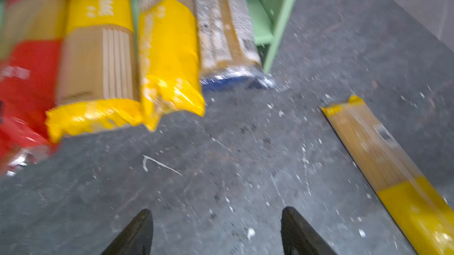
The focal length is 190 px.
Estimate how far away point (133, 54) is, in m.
0.22
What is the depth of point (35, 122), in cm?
16.2
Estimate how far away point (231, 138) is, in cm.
33.3
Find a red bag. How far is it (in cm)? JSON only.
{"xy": [16, 97], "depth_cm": 16.5}
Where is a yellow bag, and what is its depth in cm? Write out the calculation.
Location: (167, 27)
Edge pixels: (139, 46), (196, 40)
Size in the image = √((196 − 139)² + (46 − 40)²) = 57 px
True size ≈ 6.7 cm
Depth = focal length × true size ÷ size in the image = 190 × 6.7 ÷ 57 = 22.3 cm
